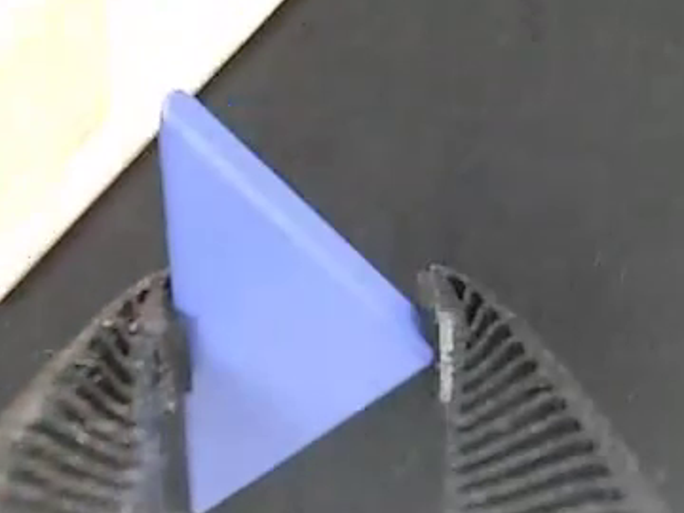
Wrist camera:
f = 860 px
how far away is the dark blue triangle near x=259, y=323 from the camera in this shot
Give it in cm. approx. 12.8cm
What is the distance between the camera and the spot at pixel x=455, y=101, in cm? approx. 25.2cm
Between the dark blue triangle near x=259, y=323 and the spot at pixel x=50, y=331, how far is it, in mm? approx. 119mm
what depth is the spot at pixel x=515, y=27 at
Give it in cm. approx. 25.3cm
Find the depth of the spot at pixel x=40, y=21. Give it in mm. approx. 211mm
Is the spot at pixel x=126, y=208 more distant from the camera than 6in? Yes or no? yes
